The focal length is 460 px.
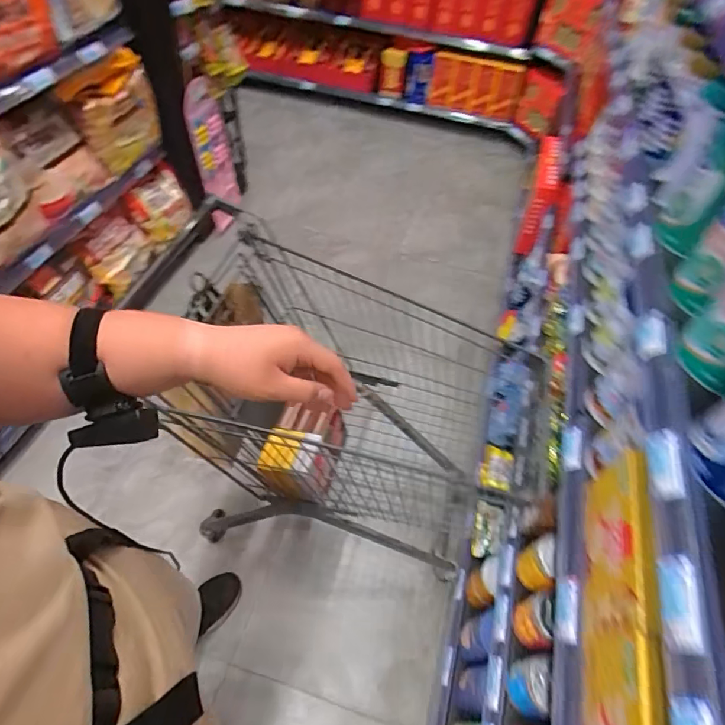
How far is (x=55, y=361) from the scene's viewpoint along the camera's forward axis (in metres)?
0.378

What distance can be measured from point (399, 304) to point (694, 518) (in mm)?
660

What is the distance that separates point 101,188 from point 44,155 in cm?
18.4

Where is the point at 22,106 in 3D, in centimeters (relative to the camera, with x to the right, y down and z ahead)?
(-101.4, -76.4, 136.2)

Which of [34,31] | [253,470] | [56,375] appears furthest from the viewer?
[34,31]

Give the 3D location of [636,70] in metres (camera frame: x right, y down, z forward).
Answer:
(0.647, -0.688, 1.076)

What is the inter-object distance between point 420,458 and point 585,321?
50.0 centimetres

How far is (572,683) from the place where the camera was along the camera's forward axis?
63.2 centimetres

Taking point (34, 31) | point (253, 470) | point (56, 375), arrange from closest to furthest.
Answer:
point (56, 375), point (253, 470), point (34, 31)

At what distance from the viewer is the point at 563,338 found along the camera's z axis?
1.226m

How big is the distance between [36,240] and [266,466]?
1065 millimetres

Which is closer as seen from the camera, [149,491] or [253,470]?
[253,470]

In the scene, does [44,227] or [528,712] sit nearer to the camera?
[528,712]

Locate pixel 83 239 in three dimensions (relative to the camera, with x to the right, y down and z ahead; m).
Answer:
(-1.022, -0.451, 1.669)

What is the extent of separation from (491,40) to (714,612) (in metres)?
2.741

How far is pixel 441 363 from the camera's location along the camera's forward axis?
43.93 inches

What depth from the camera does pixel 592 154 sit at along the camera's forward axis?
133.6cm

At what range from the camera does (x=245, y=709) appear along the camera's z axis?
1.159m

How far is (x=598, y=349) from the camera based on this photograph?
2.996 ft

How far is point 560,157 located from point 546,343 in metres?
0.914

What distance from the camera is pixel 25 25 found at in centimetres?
126.0

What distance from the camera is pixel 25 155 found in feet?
4.716

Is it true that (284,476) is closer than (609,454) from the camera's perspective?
No
